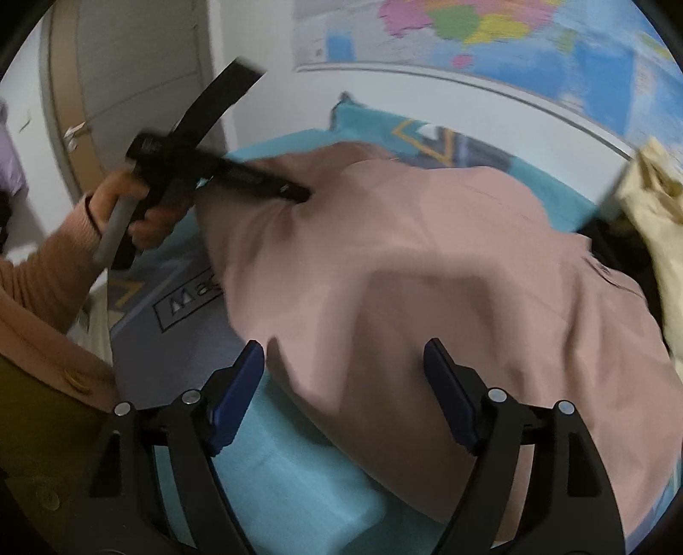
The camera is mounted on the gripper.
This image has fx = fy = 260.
<question>Tell me how far into the scene point (x=360, y=103) sits, measured from the camera.</question>
<answer>51.8 centimetres</answer>
<question>Depth check: which is nearer the camera, point (x=309, y=429) or point (x=494, y=231)?</question>
<answer>Point (x=309, y=429)</answer>
<question>in the picture how much farther away point (x=186, y=194) is than point (x=279, y=320)</question>
<answer>4.0 centimetres</answer>
